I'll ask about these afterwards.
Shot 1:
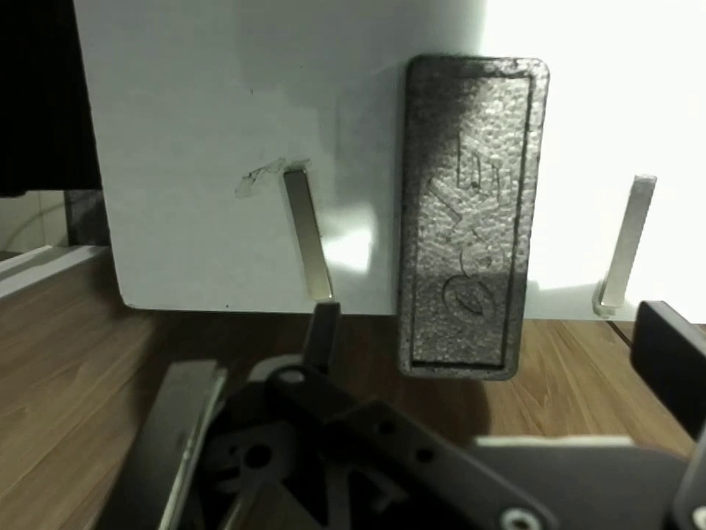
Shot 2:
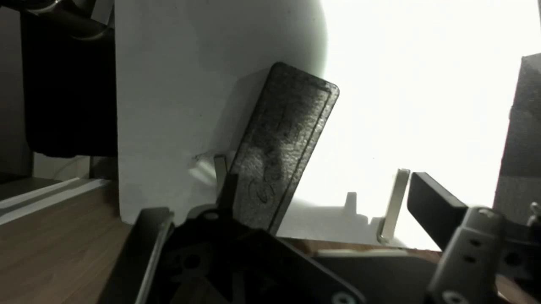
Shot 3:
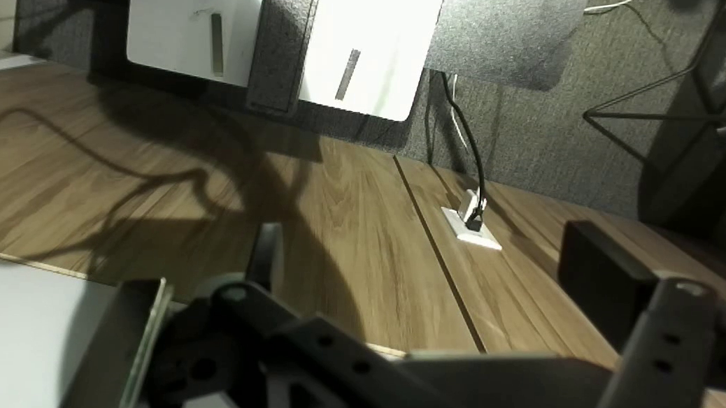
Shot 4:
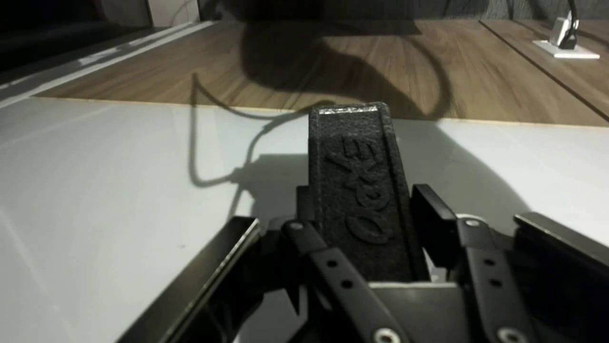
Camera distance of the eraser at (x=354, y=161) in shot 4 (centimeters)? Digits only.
18.2
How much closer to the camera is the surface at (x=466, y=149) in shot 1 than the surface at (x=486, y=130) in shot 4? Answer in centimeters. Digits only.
26.0
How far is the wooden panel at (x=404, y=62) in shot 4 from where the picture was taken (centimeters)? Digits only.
72.7
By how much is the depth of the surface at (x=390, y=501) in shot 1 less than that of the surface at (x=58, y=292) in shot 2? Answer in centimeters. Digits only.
38.6
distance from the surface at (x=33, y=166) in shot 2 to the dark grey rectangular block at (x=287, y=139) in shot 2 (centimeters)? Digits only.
128.3
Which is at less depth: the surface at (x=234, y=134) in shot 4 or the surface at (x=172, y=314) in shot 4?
surface at (x=172, y=314) in shot 4
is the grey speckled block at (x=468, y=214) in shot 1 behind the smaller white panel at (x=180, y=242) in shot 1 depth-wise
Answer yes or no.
no
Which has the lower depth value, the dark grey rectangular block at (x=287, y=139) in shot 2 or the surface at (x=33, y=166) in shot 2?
dark grey rectangular block at (x=287, y=139) in shot 2
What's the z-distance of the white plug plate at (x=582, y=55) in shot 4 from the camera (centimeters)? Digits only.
70.0
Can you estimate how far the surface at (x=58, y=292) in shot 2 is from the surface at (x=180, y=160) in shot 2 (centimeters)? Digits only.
37.8
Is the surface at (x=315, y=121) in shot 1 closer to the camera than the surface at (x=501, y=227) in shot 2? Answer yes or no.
no
